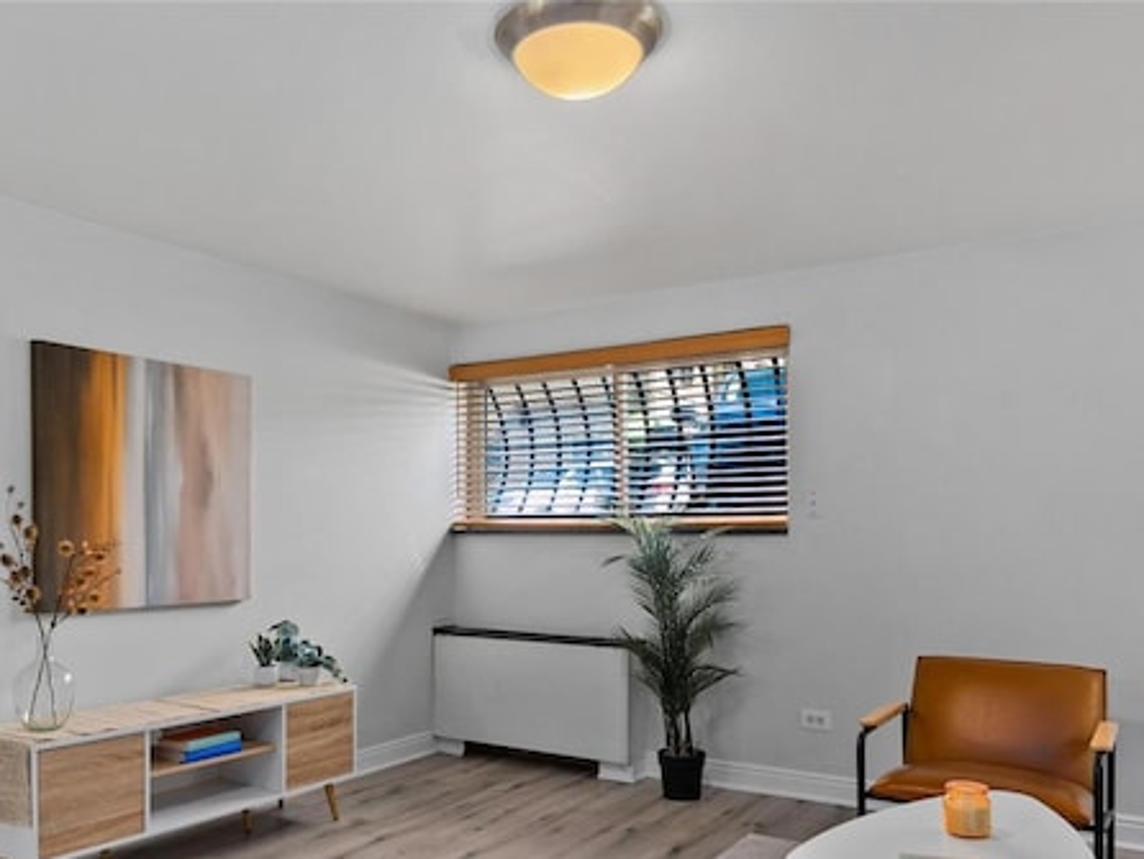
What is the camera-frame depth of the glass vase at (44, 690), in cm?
354.9
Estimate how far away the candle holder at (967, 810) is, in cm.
243.9
